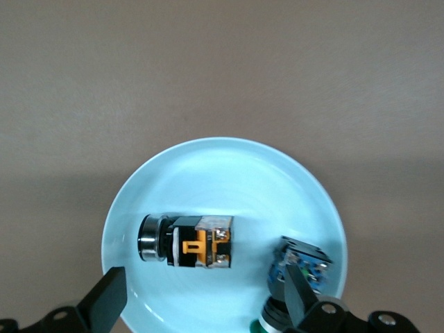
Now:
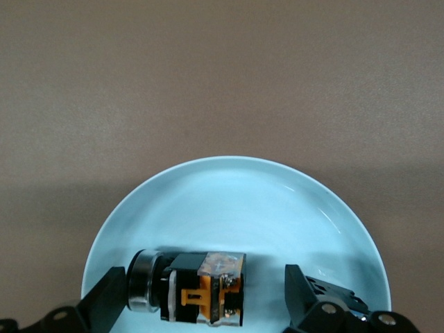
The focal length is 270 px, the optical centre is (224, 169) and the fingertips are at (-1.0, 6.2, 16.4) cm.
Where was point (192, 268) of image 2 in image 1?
[190, 225]
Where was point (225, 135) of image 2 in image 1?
[218, 120]
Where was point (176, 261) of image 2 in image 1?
[177, 221]
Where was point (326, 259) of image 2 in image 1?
[298, 222]
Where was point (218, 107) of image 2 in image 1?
[212, 97]
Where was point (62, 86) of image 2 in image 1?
[81, 77]
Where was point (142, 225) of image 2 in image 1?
[149, 195]
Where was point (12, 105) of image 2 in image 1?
[38, 93]
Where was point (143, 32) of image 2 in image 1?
[149, 32]
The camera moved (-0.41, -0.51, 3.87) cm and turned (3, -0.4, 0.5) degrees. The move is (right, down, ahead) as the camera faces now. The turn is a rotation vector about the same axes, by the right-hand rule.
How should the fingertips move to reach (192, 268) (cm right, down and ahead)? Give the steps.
In image 1: (190, 225)
Lens distortion: small
With the camera's turn undone = (190, 225) rotated by (-3, 0.4, -0.5) degrees = (192, 240)
Shift in y = 240 - 268 = -28 px
Pixels from centre = 240 - 169 = 71 px
Depth = (focal length * move down - pixels from centre * move ahead) / shift = (270 * (-0.51) - 71 * 3.87) / (-28) = (-137.7 - 274.77) / (-28) = -412.47 / (-28) = 14.7 cm
Right of the camera = (x - centre x) * depth / focal length = (192 - 224) * 14.7 / 270 = -1.7 cm
Down from the camera = (y - centre y) * depth / focal length = (268 - 169) * 14.7 / 270 = 5.4 cm
From the fingertips = (right, down, depth) - fingertips = (-1.7, 5.4, 14.7) - (-1.0, 6.2, 16.4) = (-0.7, -0.8, -1.7) cm
Between the fingers? yes
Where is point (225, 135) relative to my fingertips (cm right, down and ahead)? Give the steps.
In image 1: (218, 120)
Lens distortion: small
With the camera's turn undone = (218, 120) rotated by (-3, 0.4, -0.5) degrees = (220, 135)
Shift in x = 220 - 225 = -5 px, too small to triangulate
Depth by eye ≈ 17.7 cm
Right of the camera = (x - centre x) * depth / focal length = (225 - 224) * 17.7 / 270 = 0.1 cm
Down from the camera = (y - centre y) * depth / focal length = (135 - 169) * 17.7 / 270 = -2.2 cm
From the fingertips = (right, down, depth) - fingertips = (0.1, -2.2, 17.7) - (-1.0, 6.2, 16.4) = (1.1, -8.4, 1.3) cm
Between the fingers? no
